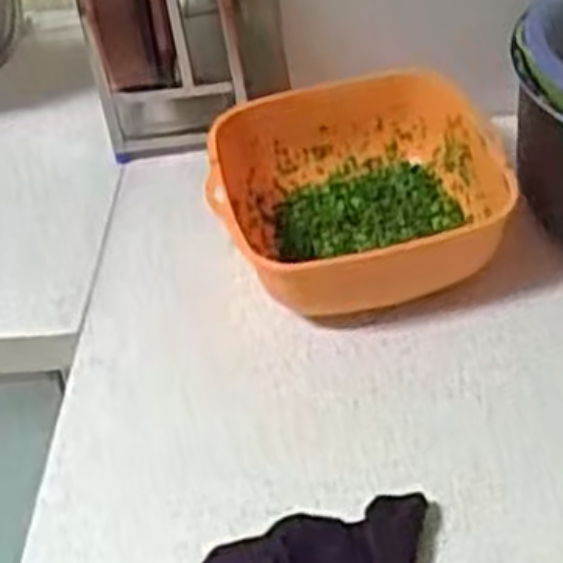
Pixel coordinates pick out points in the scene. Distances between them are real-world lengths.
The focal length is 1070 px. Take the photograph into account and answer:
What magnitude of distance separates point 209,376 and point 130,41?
1.229 ft

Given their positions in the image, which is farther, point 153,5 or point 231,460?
point 153,5

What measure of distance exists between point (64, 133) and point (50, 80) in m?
0.094

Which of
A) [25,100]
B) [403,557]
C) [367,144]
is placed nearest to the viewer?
[403,557]

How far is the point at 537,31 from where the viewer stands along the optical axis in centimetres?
77.2

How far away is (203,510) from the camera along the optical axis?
26.21 inches

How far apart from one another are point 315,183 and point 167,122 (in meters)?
0.136

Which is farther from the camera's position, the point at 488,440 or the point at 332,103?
the point at 332,103

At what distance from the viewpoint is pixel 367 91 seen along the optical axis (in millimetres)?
823

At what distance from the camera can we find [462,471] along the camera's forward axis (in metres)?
0.662

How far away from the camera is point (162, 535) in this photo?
0.659 metres

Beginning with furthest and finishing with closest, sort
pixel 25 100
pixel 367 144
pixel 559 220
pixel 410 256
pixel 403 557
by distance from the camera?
1. pixel 25 100
2. pixel 367 144
3. pixel 559 220
4. pixel 410 256
5. pixel 403 557

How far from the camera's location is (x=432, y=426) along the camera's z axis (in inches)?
27.21

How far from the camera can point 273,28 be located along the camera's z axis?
141.2 cm

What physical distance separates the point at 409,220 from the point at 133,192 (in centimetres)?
23.6

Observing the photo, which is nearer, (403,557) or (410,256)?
(403,557)

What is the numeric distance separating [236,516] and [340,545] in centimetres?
6.7

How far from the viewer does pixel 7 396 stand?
905mm

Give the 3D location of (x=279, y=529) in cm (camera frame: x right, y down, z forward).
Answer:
(0.0, 14.4, 64.3)

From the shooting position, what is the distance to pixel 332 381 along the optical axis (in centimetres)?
73.2

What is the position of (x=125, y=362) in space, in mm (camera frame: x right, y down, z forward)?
(-109, 56, 770)

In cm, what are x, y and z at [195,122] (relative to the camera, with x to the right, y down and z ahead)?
(-7.1, -13.3, 89.0)
